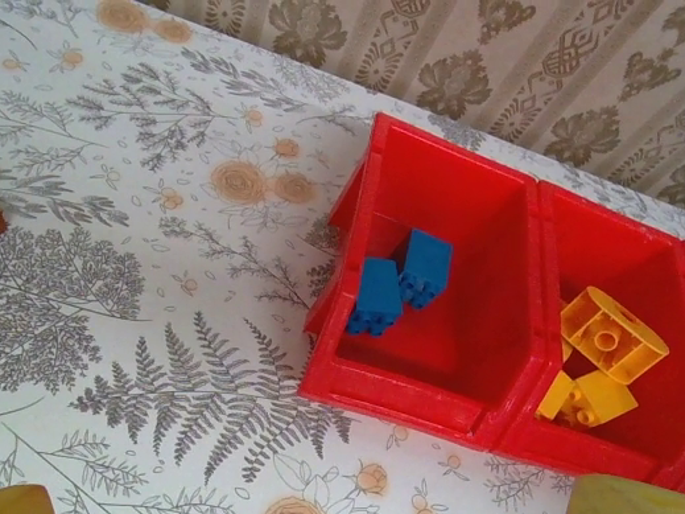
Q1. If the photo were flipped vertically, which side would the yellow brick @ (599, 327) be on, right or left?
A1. Right

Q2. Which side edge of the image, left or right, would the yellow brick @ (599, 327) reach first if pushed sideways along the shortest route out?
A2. Right

